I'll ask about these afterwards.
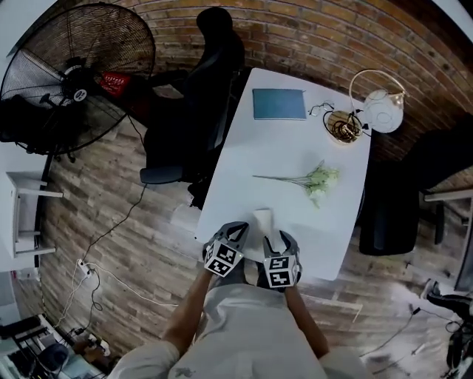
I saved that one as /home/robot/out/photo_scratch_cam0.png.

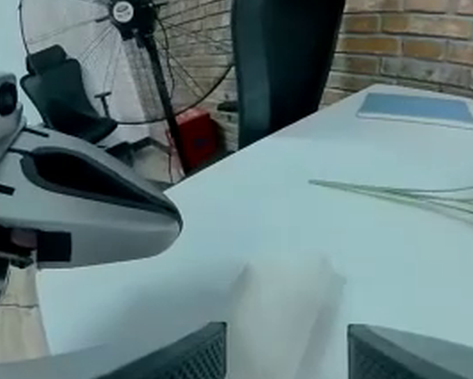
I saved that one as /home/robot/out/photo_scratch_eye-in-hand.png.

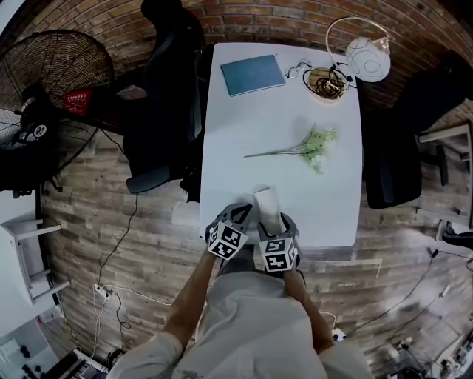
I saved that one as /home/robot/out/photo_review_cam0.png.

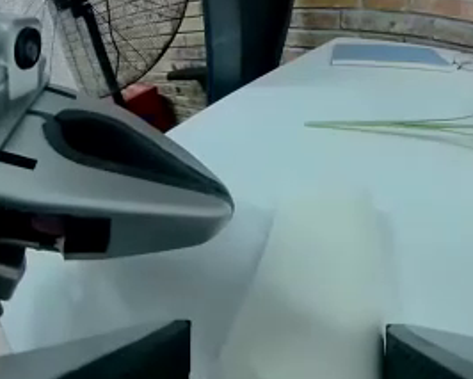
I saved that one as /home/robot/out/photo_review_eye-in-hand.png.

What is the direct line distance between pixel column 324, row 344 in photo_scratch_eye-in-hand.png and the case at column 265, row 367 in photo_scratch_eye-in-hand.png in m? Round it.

0.04

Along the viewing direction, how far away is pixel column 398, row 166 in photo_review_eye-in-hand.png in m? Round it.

0.20

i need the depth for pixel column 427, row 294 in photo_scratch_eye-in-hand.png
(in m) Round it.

0.16

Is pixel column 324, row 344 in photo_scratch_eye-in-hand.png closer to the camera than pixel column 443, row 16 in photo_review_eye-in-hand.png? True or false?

True.

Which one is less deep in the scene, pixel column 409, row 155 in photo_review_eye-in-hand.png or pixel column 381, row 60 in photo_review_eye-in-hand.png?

pixel column 409, row 155 in photo_review_eye-in-hand.png

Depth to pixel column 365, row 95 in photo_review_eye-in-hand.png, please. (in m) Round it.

0.31

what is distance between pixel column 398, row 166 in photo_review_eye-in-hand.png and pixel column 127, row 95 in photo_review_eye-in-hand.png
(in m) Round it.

1.33

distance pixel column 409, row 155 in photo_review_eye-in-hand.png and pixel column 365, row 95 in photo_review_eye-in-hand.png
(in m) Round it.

0.14

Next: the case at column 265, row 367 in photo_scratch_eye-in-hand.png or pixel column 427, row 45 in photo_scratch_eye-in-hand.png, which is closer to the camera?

case at column 265, row 367 in photo_scratch_eye-in-hand.png

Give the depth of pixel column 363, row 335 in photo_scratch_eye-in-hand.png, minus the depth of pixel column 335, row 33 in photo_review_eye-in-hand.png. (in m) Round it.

-0.57

